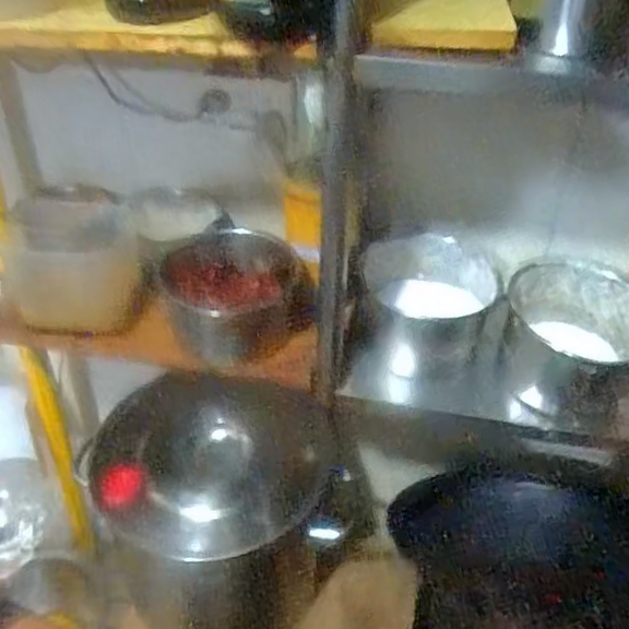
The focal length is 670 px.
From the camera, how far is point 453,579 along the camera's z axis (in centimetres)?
115.7

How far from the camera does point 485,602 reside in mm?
1122

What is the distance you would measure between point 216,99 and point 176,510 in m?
0.575

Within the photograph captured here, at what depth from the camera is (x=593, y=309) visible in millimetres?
886

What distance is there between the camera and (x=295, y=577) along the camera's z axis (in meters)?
0.922

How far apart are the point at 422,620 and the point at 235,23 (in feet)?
3.290

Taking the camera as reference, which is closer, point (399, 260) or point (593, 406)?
point (593, 406)

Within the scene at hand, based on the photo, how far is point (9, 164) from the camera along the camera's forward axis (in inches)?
40.31

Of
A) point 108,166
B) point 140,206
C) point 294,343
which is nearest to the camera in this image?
point 294,343

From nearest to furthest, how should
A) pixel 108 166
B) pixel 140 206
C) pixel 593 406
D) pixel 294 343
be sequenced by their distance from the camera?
pixel 593 406 < pixel 294 343 < pixel 140 206 < pixel 108 166

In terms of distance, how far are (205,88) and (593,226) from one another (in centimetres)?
54.9

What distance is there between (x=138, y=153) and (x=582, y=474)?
2.864ft

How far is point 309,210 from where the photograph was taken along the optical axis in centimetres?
85.3

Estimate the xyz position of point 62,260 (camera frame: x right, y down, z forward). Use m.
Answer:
(-0.317, -0.069, 0.849)

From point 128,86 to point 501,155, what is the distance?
0.503 m

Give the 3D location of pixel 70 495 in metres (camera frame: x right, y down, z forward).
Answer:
(-0.430, 0.318, 1.208)

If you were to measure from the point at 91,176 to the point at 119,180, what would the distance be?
4.8cm

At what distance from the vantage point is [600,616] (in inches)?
40.96

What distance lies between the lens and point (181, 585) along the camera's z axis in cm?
90.5

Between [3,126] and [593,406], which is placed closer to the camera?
[593,406]

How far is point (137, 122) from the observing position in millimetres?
963

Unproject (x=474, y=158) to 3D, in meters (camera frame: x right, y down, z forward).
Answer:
(0.189, -0.184, 0.785)

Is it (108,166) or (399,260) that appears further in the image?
(108,166)
